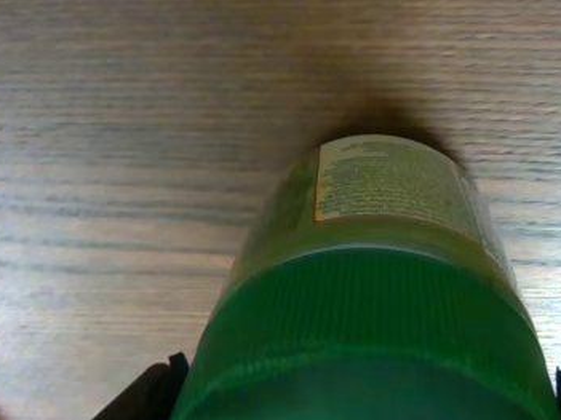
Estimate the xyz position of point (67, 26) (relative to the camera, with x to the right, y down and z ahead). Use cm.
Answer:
(-5.3, -4.7, 14.1)

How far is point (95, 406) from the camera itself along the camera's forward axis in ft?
0.681

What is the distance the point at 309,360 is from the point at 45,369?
0.164 meters

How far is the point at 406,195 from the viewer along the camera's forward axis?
10.0 centimetres

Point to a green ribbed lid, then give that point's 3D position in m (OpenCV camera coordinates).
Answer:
[371, 289], at (0.014, 0.012, 0.077)

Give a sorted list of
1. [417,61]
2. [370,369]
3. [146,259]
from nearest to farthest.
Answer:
[370,369] < [417,61] < [146,259]

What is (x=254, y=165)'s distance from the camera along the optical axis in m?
0.150

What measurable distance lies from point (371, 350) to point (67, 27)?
11.8 centimetres

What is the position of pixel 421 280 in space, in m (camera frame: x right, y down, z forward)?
(0.022, 0.011, 0.079)

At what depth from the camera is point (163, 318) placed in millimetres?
182

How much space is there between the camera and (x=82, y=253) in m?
0.174

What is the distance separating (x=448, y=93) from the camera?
13.0cm

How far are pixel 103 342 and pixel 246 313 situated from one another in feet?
0.418

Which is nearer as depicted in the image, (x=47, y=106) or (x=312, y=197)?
(x=312, y=197)

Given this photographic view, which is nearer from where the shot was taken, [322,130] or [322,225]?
[322,225]

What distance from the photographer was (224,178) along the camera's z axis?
153mm

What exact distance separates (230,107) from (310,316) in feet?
0.272

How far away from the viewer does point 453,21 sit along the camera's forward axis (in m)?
0.122
